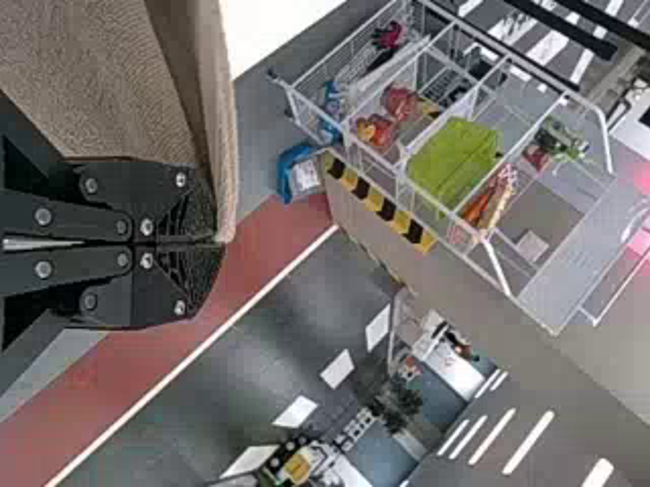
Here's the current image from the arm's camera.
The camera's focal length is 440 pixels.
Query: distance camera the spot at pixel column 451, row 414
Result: About 12.842m
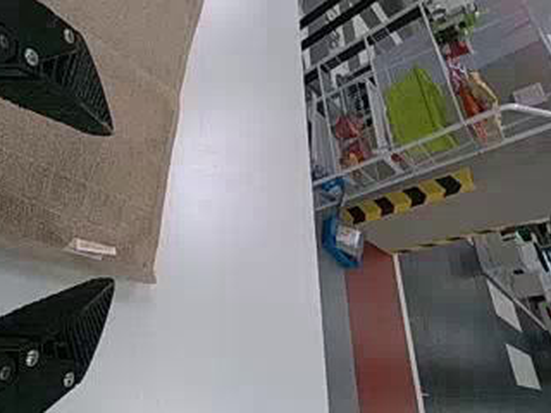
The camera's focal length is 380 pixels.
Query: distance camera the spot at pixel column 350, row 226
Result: About 2.511m
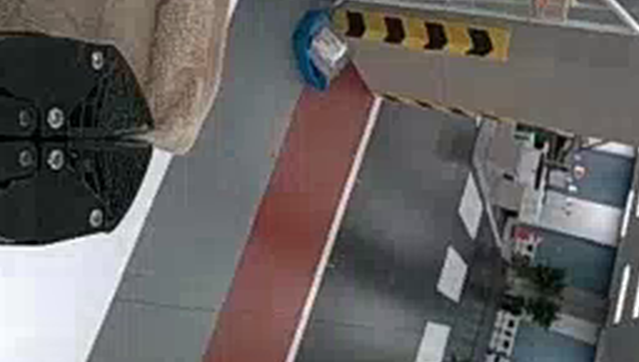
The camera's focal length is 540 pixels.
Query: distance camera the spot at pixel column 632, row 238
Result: About 11.214m
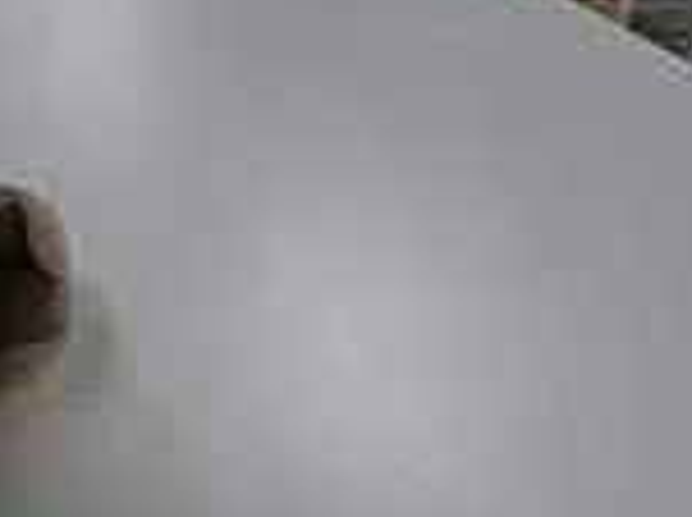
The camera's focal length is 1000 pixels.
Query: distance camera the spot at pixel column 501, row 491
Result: About 0.224m
